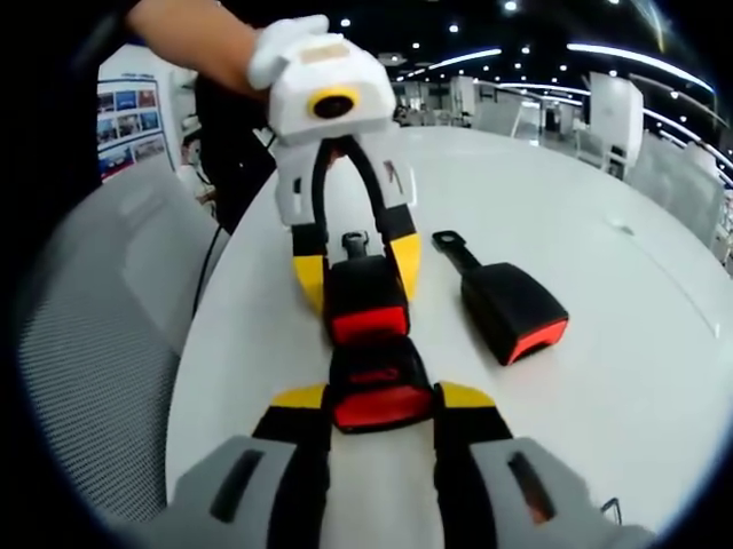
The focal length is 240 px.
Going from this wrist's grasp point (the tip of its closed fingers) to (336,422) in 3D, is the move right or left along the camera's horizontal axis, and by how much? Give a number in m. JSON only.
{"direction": "left", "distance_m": 0.022}

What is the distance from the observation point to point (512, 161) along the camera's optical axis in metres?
0.500

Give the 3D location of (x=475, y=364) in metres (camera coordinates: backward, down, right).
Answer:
(-0.134, 0.052, 0.063)

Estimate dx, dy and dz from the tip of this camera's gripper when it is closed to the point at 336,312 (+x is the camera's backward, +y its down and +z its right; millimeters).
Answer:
(-10, -43, -25)

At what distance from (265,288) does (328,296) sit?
95 millimetres

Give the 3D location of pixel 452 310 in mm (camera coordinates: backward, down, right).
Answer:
(-170, 22, 58)

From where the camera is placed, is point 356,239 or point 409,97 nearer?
point 356,239

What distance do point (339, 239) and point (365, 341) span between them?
0.161 m

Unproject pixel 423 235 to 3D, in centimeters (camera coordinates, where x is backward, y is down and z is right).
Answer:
(-25.5, -4.9, 5.4)

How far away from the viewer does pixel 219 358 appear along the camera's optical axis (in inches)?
6.09

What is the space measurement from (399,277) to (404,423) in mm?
100

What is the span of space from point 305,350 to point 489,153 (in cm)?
70.0

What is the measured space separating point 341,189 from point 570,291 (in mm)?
380

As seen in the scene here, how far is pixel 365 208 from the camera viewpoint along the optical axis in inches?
12.83

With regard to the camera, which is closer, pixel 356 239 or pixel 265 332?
pixel 265 332

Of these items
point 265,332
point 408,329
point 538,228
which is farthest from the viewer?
point 538,228

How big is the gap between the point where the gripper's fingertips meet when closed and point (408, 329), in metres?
0.043

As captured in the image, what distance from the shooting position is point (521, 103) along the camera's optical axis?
371.8 centimetres

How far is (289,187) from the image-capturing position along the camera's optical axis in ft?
0.487

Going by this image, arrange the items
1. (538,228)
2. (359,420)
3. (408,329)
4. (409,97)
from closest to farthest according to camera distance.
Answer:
(359,420) < (408,329) < (538,228) < (409,97)

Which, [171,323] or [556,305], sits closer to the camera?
[556,305]

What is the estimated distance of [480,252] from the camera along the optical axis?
0.725 feet

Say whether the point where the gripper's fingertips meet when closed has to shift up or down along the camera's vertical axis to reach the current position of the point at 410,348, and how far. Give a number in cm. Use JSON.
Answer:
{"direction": "up", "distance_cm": 2.7}

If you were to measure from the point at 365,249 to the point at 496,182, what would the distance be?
12.31 inches

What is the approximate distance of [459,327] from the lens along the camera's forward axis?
15.7cm

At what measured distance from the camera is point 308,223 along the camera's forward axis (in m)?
0.156

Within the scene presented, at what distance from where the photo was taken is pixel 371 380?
0.105 m
